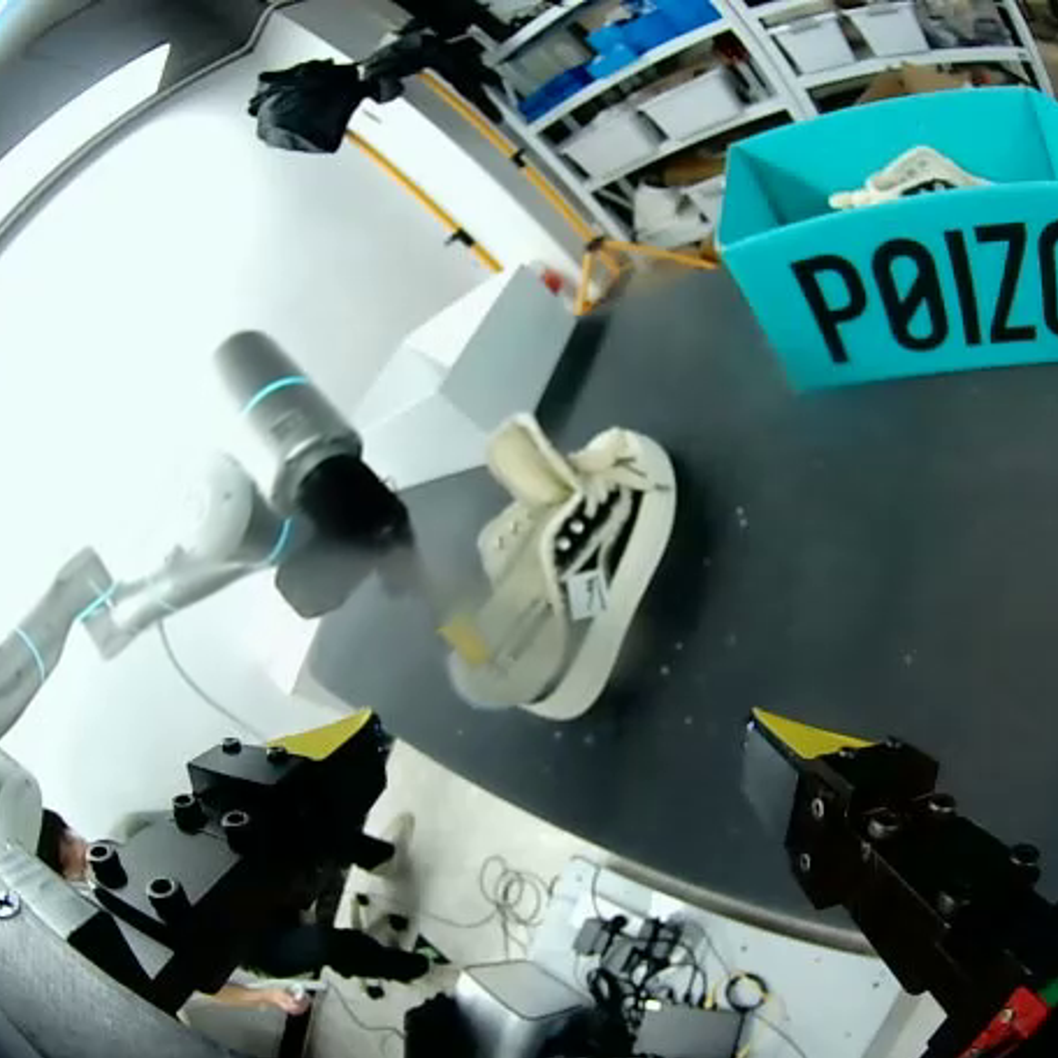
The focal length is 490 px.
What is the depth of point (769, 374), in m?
0.419
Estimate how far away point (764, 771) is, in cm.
9.4
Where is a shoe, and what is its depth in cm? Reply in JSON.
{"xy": [571, 555], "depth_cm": 35.2}
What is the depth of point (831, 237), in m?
0.242
